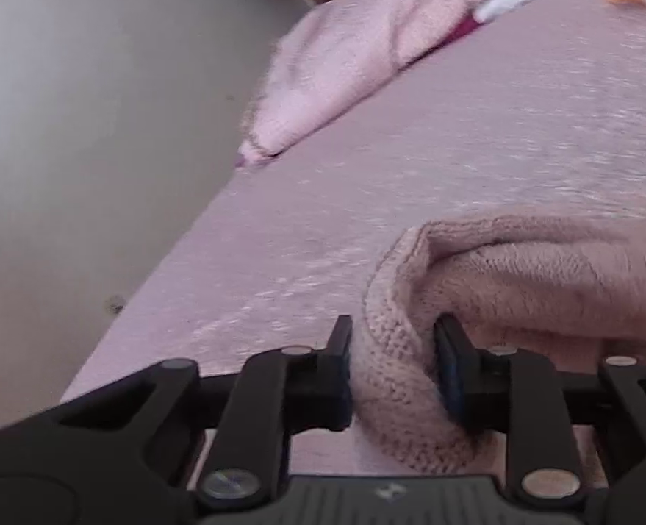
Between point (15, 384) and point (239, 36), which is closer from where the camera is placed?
point (15, 384)

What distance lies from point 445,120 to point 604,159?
1.051 ft

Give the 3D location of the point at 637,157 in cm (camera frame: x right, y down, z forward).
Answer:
(23.0, -7.4, 34.9)

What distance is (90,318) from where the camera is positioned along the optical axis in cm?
199.4

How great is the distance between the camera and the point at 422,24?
992mm

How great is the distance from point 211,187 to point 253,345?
6.976 ft

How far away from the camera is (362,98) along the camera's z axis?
1.066m

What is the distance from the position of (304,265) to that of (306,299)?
3.07 inches

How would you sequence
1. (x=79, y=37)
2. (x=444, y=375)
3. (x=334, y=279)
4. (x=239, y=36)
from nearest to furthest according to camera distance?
(x=444, y=375)
(x=334, y=279)
(x=79, y=37)
(x=239, y=36)

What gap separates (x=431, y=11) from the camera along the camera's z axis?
3.206ft

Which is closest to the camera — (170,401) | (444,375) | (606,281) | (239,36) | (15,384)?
(170,401)

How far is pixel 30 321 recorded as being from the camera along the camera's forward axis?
1799 mm

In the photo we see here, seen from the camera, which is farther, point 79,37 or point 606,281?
point 79,37

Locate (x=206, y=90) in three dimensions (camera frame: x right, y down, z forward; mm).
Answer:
(-617, -864, 2673)

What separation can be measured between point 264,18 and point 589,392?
3402 mm

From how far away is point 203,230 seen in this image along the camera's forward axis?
1103 millimetres

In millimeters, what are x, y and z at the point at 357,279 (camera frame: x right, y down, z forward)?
(32, 16, 515)

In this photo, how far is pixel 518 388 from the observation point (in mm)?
85

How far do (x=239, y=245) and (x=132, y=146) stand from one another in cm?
167.6

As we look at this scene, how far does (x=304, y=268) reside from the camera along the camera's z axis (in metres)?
0.621

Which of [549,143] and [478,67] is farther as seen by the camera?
[478,67]

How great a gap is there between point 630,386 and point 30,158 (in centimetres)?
223.7

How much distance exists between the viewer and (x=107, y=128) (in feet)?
7.247
